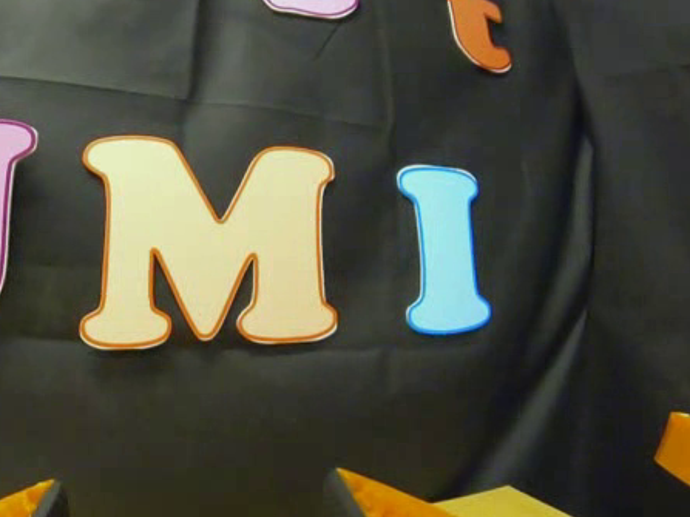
measured depth of the cloth wall at (169, 428) (cm) = 58
camera-to-spot at (40, 412) distance (cm) = 50
Euclidean distance the spot at (338, 463) to the cloth wall at (169, 428) (cm) = 26
Distance (the spot at (542, 65), the spot at (40, 412)) (cm) = 119
the spot at (382, 448) z-depth (cm) = 72
distant one of the spot at (542, 65), the spot at (119, 189) = spot at (542, 65)
range the spot at (281, 175) to the spot at (119, 189) (cm) = 22
